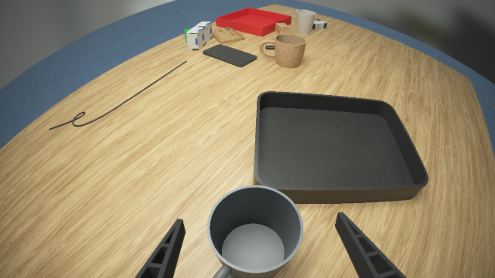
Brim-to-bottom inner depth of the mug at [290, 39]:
6.4 cm
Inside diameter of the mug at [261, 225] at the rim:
8.3 cm
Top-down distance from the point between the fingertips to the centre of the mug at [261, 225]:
1.8 cm
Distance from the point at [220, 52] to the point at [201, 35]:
9.4 cm
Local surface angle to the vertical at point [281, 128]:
90°
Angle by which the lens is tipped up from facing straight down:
44°
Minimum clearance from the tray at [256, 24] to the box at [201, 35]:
10.7 cm
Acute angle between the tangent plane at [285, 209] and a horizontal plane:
89°
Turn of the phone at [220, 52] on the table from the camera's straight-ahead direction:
51°
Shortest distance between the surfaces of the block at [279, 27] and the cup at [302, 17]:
5.1 cm
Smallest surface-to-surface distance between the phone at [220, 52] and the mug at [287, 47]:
2.1 cm
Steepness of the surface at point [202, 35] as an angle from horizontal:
89°
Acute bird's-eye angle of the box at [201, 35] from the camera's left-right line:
75°
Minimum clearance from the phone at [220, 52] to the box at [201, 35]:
2.5 cm
